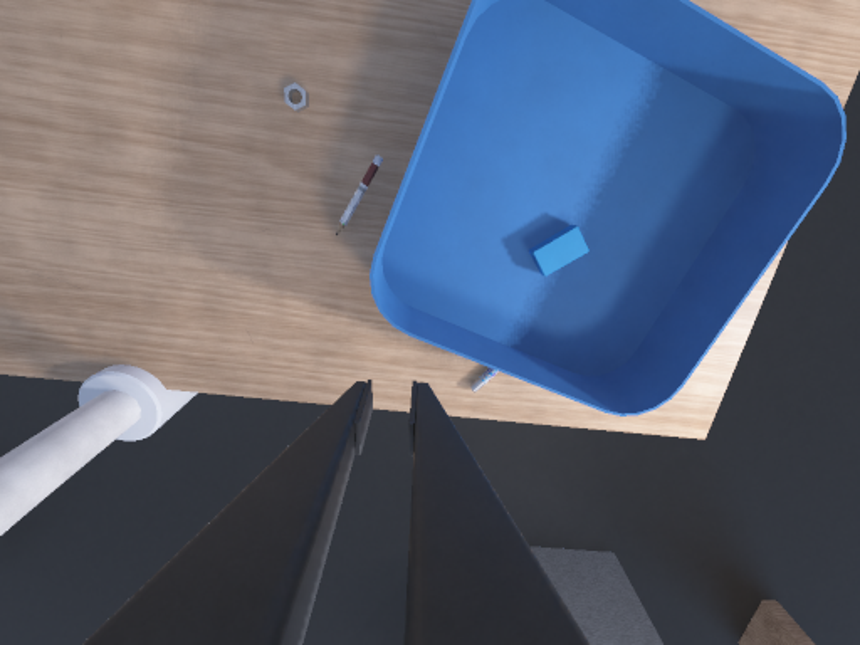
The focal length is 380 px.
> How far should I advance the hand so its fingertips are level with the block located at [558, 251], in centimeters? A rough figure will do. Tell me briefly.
About 27 cm, forward only.
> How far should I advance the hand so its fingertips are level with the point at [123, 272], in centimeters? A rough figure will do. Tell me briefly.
About 28 cm, forward only.
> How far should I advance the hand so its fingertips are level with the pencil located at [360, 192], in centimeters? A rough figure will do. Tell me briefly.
About 28 cm, forward only.
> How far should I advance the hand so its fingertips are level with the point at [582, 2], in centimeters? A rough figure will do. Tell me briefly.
About 26 cm, forward only.
